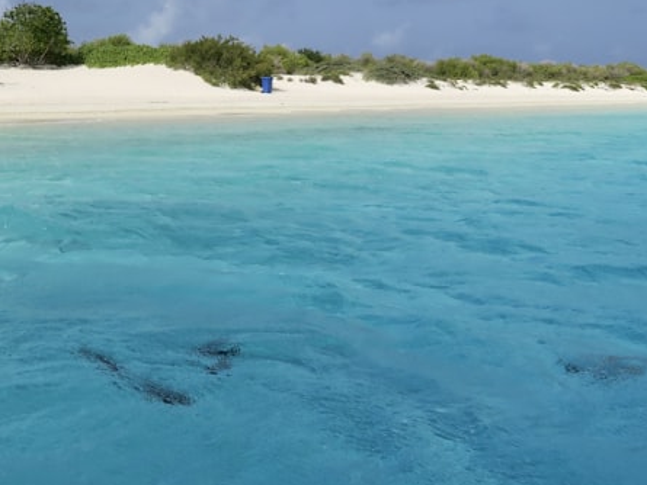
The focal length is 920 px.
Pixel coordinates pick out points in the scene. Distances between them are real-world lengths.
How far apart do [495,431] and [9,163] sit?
12.0m

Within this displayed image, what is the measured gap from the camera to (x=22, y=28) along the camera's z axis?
122 ft

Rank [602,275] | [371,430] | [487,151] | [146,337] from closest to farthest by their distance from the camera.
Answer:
[371,430]
[146,337]
[602,275]
[487,151]

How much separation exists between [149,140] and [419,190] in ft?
26.1

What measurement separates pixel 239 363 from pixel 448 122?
23.8 meters

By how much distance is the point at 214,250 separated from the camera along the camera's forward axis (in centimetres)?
929

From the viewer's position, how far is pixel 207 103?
2976 centimetres

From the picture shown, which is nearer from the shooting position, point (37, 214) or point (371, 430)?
point (371, 430)

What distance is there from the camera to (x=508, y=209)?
1275 centimetres

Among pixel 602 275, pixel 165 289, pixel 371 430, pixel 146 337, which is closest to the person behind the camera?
pixel 371 430

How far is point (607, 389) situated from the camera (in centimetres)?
607

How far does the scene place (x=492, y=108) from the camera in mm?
37039

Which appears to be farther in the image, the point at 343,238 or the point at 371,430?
the point at 343,238

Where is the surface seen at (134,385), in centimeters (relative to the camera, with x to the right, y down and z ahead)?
(-112, 84, 545)

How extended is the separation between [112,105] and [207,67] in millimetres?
9516

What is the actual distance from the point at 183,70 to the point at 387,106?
28.8 ft

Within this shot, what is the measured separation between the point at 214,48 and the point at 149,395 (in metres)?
33.7

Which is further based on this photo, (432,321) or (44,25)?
(44,25)

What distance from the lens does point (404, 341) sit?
22.2 feet

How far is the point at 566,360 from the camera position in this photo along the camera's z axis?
655cm

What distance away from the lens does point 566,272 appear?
9.22m

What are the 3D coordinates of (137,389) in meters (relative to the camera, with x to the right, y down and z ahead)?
(-1.09, 0.86, 5.40)

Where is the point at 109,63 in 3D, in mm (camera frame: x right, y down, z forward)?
(-9378, -7850, 39079)
